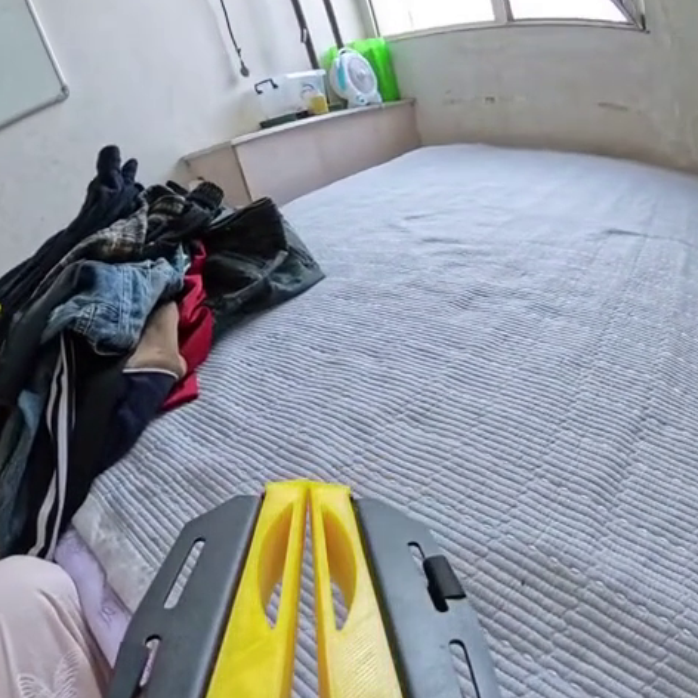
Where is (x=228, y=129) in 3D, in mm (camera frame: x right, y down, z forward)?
(-509, -1033, 1779)

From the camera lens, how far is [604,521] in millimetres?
281

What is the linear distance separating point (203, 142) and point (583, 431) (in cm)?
186.9

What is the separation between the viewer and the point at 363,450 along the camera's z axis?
394mm

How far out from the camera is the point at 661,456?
32.6 cm

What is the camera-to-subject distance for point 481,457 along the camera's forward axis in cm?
36.1

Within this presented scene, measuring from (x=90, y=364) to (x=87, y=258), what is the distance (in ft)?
0.67

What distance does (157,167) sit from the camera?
1570 millimetres

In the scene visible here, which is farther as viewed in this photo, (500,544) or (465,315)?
(465,315)

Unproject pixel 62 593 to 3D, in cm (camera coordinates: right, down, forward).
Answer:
(-26.8, 20.8, 27.4)

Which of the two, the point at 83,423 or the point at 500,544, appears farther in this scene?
the point at 83,423

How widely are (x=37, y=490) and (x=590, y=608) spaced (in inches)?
23.22

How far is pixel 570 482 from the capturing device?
319mm

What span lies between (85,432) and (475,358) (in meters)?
0.49

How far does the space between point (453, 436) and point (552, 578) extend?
168 millimetres

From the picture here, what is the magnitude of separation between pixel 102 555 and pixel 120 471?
0.12 meters

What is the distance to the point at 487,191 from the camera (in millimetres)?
1215

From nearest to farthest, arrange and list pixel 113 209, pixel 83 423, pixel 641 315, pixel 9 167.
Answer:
pixel 83 423
pixel 641 315
pixel 113 209
pixel 9 167

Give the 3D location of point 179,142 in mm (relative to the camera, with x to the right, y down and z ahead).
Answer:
(-673, -915, 1620)

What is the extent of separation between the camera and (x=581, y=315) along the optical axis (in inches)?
21.83

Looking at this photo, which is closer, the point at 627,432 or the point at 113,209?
the point at 627,432

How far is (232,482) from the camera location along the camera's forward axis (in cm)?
38.7

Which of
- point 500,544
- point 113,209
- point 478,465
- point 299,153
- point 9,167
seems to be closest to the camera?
point 500,544
